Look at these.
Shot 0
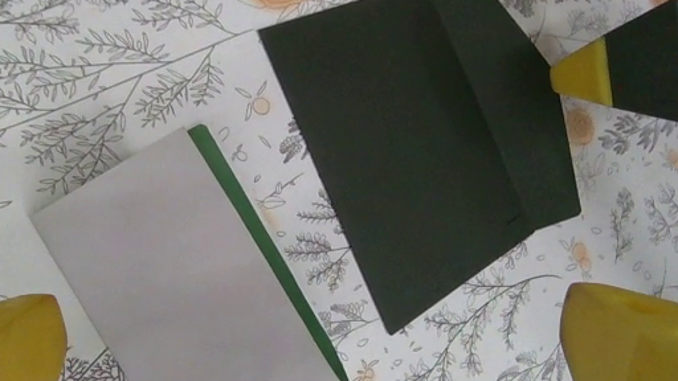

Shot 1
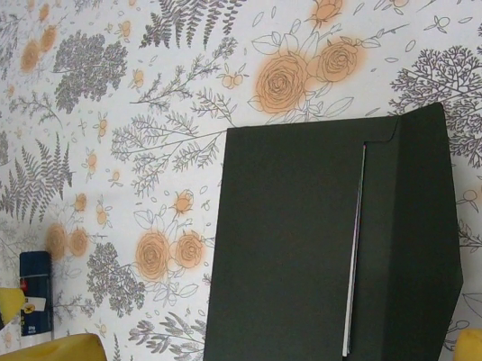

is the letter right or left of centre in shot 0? Left.
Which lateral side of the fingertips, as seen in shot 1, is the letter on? Right.
